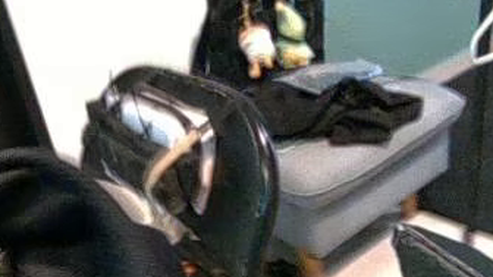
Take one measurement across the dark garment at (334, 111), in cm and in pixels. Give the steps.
Actual size ≈ 11.1 cm
Edge pixels: (334, 87), (336, 144)
Apparent size = √((336 - 334)² + (144 - 87)²) = 57 px
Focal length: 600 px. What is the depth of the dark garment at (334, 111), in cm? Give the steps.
Distance = focal length × actual size / apparent size = 600 × 11.1 / 57 = 116.8 cm
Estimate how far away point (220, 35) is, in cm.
129.8
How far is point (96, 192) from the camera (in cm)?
10.9
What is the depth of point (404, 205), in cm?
142.0
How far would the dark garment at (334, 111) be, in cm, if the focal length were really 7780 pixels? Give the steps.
Distance = focal length × actual size / apparent size = 7780 × 11.1 / 57 = 1515.1 cm
